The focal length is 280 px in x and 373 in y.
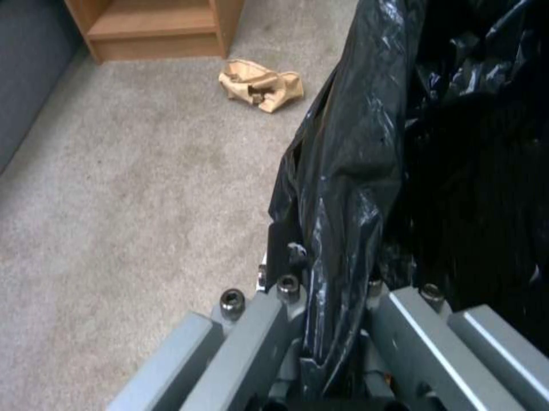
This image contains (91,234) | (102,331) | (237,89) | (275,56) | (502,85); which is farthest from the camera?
(275,56)

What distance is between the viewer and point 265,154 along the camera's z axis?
0.565 meters

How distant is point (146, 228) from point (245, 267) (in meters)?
0.210

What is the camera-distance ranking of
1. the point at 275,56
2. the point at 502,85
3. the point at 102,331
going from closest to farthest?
the point at 502,85 < the point at 102,331 < the point at 275,56

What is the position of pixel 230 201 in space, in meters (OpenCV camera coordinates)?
(-0.081, -0.016, 0.526)

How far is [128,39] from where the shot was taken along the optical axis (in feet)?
2.454

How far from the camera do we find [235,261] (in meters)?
0.462

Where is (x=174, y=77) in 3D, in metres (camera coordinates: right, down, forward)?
(-0.259, -0.266, 0.725)

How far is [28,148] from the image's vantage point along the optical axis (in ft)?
2.170

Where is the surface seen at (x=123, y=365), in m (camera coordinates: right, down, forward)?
(-0.226, 0.172, 0.416)

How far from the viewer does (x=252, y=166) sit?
55.7cm

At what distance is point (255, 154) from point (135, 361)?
0.344 m

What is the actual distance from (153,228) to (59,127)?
0.391 metres

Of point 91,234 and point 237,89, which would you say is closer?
point 91,234

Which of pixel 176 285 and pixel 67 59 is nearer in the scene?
pixel 176 285

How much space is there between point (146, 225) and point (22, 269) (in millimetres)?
234

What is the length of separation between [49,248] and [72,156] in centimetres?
18.5

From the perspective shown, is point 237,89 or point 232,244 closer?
point 232,244

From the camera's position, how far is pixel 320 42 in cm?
72.0

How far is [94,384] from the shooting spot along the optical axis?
40.8cm

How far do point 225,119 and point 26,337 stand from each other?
465mm

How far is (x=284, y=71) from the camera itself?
68.3cm

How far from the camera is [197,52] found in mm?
750
